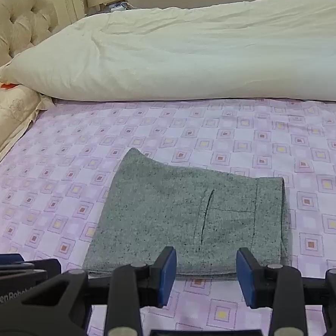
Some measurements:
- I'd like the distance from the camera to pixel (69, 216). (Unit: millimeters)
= 500
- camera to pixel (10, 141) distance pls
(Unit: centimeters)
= 78.3
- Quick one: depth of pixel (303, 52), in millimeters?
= 661
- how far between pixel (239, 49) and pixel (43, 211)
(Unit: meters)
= 0.670
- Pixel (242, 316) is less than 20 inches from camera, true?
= Yes.
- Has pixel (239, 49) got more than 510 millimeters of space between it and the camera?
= Yes.
